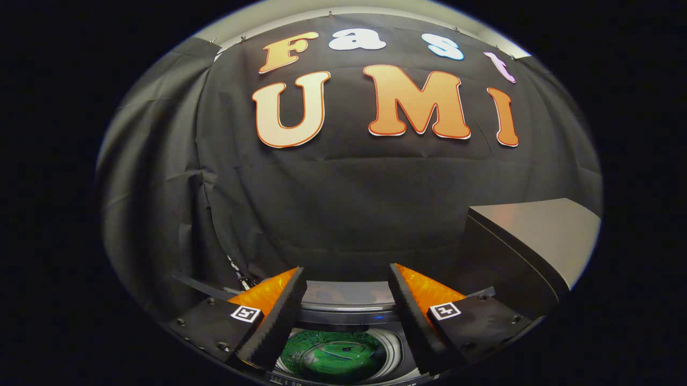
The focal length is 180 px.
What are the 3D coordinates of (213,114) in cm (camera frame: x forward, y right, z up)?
(51.3, -60.0, 43.4)

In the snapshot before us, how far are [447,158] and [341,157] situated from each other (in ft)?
1.14

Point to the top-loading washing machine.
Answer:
[349, 316]

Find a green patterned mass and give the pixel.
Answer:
(322, 350)

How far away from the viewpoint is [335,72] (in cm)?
46.0

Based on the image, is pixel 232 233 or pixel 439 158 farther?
pixel 232 233

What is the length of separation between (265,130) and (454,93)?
2.318 feet

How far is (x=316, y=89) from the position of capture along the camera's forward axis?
0.48 m

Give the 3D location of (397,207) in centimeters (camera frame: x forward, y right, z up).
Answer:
(55.4, 15.9, -2.7)

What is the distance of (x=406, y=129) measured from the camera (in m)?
0.48

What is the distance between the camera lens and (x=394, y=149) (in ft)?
1.67

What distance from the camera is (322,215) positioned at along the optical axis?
59.5 cm

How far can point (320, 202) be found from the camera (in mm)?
584

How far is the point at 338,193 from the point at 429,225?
1.108 ft

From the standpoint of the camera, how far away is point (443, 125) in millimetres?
467

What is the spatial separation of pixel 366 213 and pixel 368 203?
4.0cm

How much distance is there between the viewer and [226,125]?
1.784 feet

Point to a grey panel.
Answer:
[343, 294]
